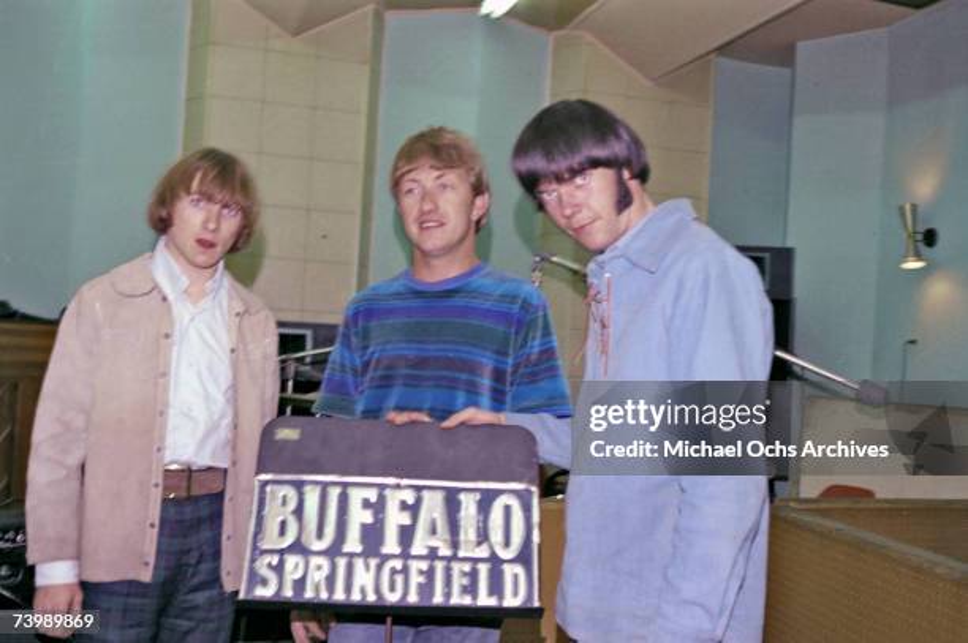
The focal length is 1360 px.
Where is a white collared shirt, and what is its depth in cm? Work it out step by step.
Location: (187, 383)
Edges: (73, 582), (222, 263)
Apparent span = √((222 − 73)² + (582 − 263)²) = 352 px
Actual span ≈ 69.0 cm
Distance from the camera = focal length × actual span / apparent span = 1360 × 69.0 / 352 = 266.6 cm
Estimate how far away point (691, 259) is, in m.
2.26
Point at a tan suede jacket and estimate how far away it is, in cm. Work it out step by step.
Location: (128, 428)
Edges: (81, 577), (230, 277)
Apparent span = √((230 − 81)² + (577 − 277)²) = 335 px
Actual span ≈ 64.2 cm
Distance from the camera = focal length × actual span / apparent span = 1360 × 64.2 / 335 = 260.6 cm
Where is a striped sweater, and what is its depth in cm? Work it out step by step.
Location: (446, 349)
Edges: (329, 359), (554, 343)
Apparent span = √((554 − 329)² + (359 − 343)²) = 226 px
Actual span ≈ 43.5 cm
Distance from the camera = focal length × actual span / apparent span = 1360 × 43.5 / 226 = 261.8 cm
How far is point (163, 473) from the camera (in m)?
2.62
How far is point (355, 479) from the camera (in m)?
2.47
